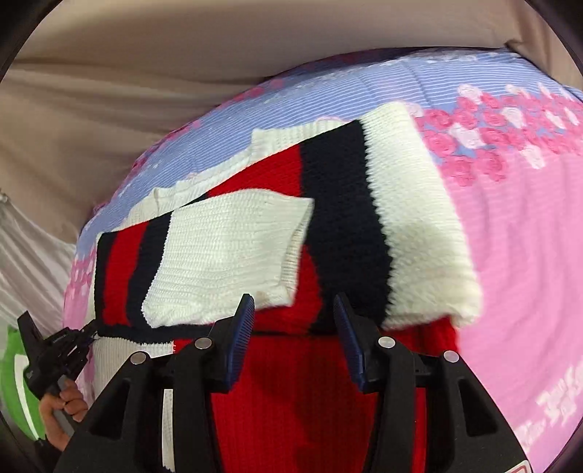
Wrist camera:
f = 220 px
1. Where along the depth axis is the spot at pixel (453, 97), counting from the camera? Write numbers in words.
Sixteen centimetres.
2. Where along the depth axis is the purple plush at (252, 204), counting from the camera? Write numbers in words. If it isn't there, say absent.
absent
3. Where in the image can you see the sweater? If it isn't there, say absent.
(342, 218)
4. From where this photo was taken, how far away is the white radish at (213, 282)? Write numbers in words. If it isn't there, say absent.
absent
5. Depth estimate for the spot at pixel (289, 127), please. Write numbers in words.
Twenty-five centimetres.
